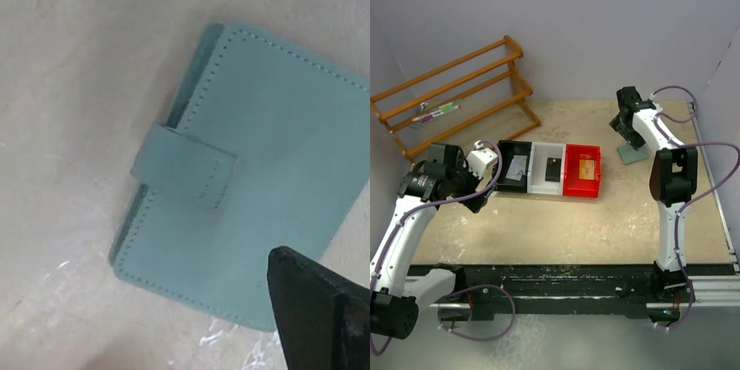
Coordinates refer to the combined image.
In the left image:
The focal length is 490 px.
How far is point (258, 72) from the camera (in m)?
0.170
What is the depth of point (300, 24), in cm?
17.9
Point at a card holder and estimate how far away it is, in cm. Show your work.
Pixel: (268, 194)
Edges: (180, 302), (316, 55)
Size in pixels = √((316 − 180)² + (302 − 55)²) = 282 px
Actual size ≈ 10.6 cm
Distance from the camera = focal length × actual size ÷ size in pixels = 490 × 10.6 ÷ 282 = 18.4 cm
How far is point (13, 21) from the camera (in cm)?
19.4
